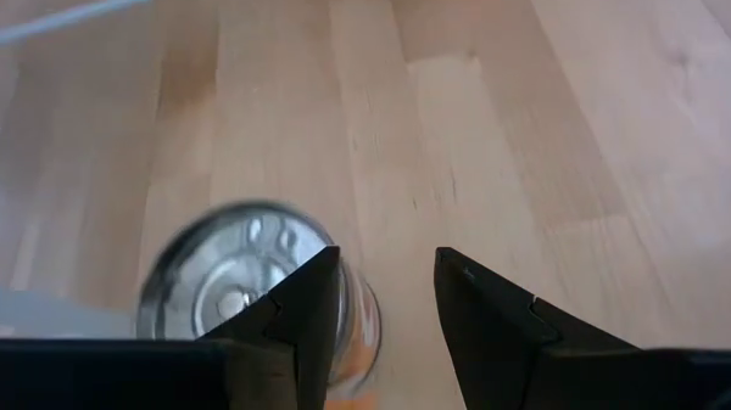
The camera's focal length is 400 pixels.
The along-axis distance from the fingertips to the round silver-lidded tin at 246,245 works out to 3.1 cm.
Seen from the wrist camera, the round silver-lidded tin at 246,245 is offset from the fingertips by 4.7 cm left.
